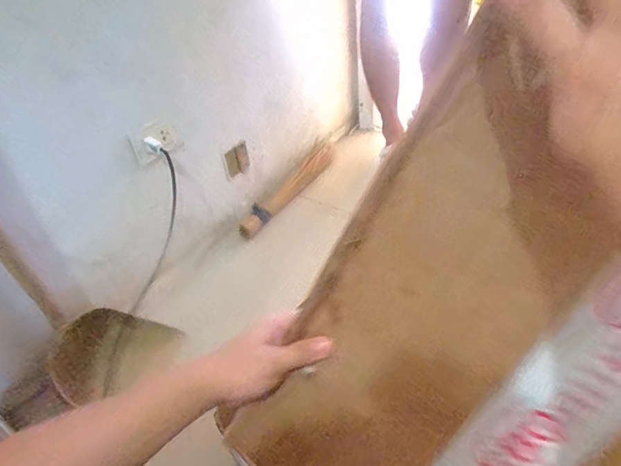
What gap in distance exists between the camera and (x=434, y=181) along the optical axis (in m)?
0.335

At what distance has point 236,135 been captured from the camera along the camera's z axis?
3.780ft

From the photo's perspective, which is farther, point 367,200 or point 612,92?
point 367,200

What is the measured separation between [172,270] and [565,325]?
0.946m

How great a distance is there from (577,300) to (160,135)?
0.851 m

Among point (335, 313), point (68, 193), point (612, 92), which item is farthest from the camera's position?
point (68, 193)

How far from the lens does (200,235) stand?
113.3 cm

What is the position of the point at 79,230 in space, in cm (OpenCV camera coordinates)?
(-53.2, -0.6, 100.7)

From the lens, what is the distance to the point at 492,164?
0.315m

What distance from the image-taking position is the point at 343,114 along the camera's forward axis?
1.505m

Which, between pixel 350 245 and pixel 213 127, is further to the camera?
pixel 213 127

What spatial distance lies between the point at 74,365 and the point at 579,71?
1026 millimetres

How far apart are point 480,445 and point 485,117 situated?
0.860 feet

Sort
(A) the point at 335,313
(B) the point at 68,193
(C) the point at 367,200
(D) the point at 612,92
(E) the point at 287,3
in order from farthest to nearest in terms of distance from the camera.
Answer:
(E) the point at 287,3, (B) the point at 68,193, (A) the point at 335,313, (C) the point at 367,200, (D) the point at 612,92

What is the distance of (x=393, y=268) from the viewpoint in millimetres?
377

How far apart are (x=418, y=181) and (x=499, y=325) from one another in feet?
0.429

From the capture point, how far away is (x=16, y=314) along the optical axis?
97.8 cm

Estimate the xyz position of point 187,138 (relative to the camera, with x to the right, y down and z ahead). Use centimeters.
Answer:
(-28.9, -22.3, 102.5)

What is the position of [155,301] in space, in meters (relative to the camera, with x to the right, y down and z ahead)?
(-0.388, 0.172, 1.095)

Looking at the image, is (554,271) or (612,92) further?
(554,271)

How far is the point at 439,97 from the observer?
1.023 feet

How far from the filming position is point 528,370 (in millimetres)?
335

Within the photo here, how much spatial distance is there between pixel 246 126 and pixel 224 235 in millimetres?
303
